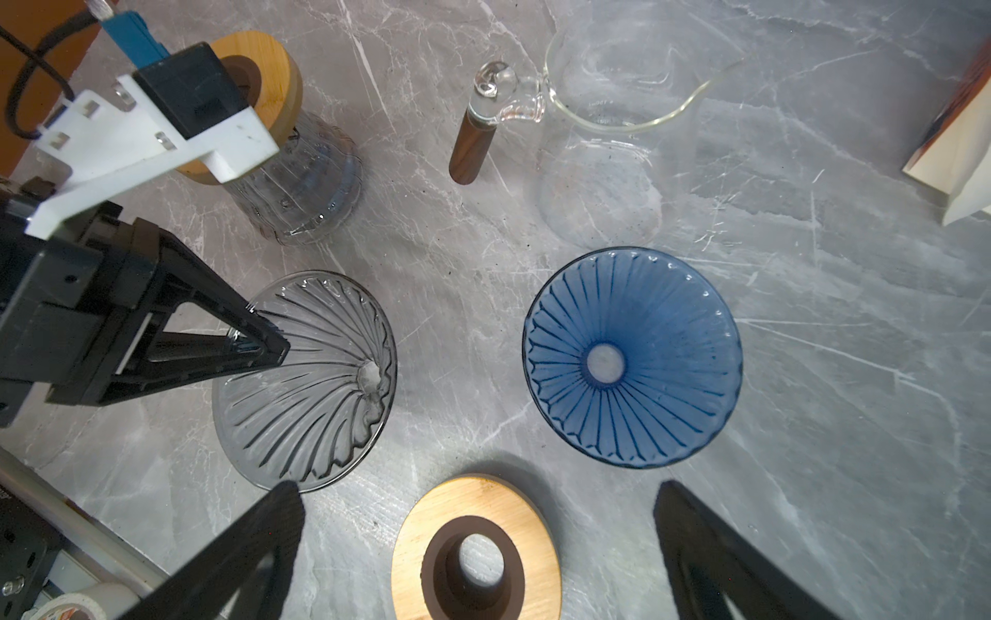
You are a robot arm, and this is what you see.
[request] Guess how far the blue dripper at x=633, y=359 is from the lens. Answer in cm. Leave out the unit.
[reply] 21.5
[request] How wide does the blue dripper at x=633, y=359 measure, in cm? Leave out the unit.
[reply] 9.6
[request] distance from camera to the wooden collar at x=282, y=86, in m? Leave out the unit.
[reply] 0.209
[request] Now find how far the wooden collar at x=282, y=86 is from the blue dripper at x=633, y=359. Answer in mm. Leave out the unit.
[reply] 263
